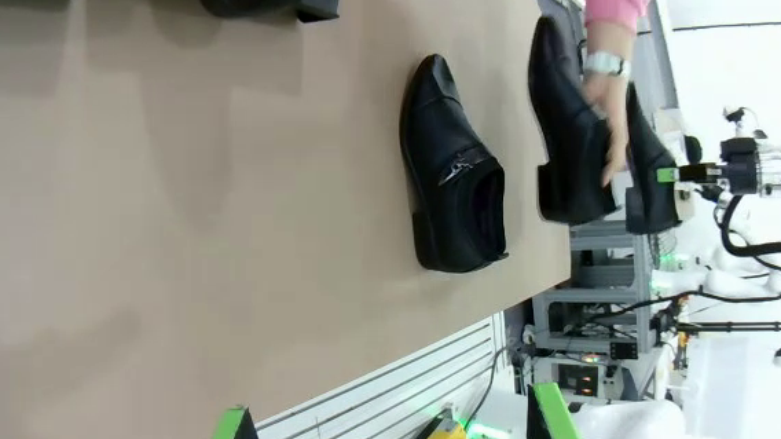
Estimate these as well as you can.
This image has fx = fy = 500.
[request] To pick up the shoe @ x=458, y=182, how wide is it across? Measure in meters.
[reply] about 0.102 m
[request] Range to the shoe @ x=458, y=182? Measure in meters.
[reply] about 0.547 m
